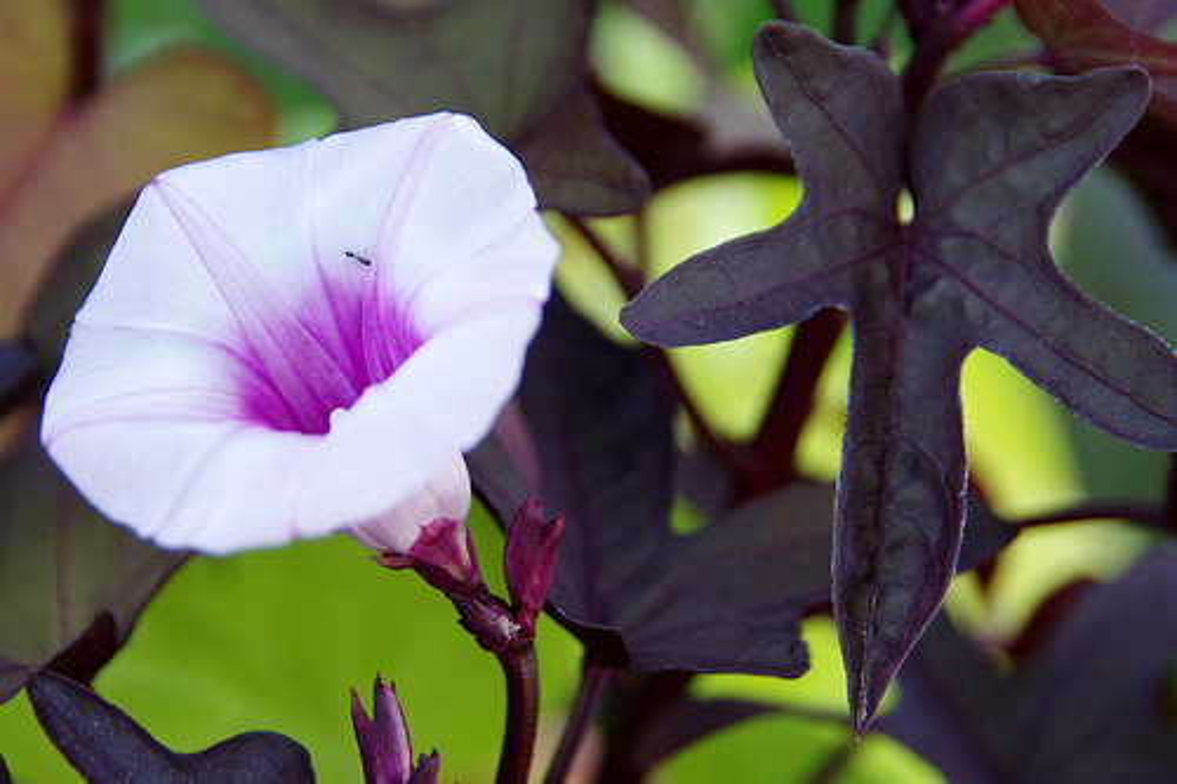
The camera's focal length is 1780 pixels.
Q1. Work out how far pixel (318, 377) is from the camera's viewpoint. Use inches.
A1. 6.6 inches

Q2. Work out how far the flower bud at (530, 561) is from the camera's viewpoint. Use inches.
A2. 6.1 inches

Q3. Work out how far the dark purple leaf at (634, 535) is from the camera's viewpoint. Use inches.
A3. 7.6 inches

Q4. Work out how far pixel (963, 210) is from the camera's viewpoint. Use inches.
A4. 6.5 inches

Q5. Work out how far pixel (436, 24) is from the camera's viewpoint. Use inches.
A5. 7.8 inches

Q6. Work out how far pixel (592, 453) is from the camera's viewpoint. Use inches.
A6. 7.7 inches

